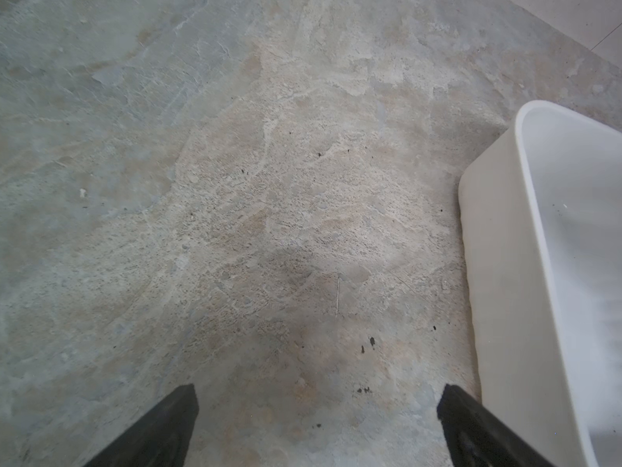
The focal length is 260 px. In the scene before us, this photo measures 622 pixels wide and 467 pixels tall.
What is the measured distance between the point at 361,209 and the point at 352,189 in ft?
0.054

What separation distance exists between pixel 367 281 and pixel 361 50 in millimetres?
205

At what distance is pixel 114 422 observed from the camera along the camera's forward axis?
0.401ft

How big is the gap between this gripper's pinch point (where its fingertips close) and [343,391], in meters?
0.065

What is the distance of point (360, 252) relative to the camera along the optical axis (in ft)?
0.585

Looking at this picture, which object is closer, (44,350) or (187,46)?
(44,350)

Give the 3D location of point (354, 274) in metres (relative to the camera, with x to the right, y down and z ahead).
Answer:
(0.030, 0.026, 0.172)

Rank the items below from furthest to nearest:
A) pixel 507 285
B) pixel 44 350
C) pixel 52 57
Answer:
pixel 52 57 > pixel 507 285 > pixel 44 350

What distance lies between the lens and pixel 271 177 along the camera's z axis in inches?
7.14

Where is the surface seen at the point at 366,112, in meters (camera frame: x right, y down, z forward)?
(0.048, -0.096, 0.223)

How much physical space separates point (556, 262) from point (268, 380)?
0.846ft

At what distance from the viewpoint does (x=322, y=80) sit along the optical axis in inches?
8.73

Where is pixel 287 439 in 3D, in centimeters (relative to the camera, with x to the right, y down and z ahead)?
(-1.2, 10.0, 13.4)

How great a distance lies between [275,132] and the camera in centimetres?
19.4

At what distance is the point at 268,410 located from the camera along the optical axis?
5.38 inches

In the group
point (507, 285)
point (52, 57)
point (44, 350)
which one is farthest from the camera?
point (52, 57)

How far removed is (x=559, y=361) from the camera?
11.5 centimetres

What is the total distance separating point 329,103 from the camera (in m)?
0.215

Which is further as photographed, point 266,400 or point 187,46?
point 187,46

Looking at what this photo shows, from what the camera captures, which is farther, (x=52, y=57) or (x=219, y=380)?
(x=52, y=57)

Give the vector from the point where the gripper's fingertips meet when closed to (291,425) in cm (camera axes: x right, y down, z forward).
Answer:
(-1.4, 4.2, 4.4)

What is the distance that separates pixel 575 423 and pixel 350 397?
102mm

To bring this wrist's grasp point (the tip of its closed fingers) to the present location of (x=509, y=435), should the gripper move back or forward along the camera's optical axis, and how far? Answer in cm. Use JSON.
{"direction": "back", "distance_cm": 2.5}

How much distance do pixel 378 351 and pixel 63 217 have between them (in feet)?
0.620

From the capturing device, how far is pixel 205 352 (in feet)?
0.456

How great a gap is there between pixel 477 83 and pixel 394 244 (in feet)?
0.724

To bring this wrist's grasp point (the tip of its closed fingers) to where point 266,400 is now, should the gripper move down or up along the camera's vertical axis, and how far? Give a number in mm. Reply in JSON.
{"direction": "down", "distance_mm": 30}
